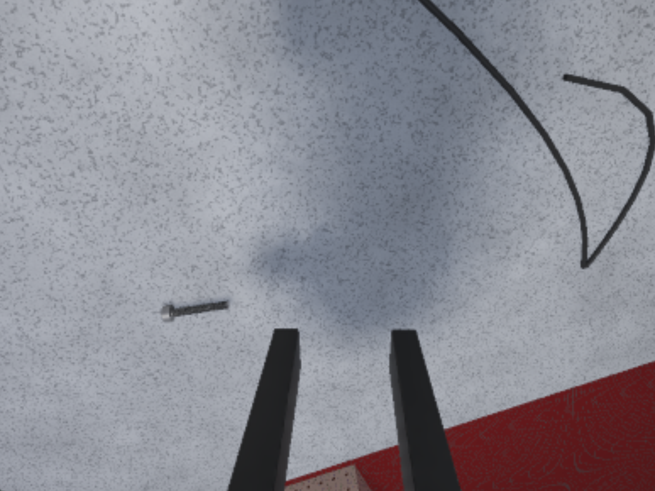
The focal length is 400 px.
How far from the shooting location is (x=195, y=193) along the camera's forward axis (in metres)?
0.194

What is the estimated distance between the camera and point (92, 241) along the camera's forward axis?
0.664 ft

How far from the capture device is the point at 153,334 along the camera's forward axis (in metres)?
0.243

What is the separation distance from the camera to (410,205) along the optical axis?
211 millimetres

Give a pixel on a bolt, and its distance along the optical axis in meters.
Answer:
(188, 310), 0.228 meters

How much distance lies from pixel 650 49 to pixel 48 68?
0.263 metres

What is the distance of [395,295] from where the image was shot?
248 mm

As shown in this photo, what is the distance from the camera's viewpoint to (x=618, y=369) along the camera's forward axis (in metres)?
0.325

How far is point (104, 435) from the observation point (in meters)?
0.292

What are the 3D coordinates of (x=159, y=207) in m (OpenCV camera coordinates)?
(-0.081, -0.019, 0.196)

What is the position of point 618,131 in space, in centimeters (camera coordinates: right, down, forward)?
(15.2, -6.0, 19.9)

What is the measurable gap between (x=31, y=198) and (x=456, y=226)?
21.1 centimetres

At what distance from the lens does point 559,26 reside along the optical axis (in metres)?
0.165
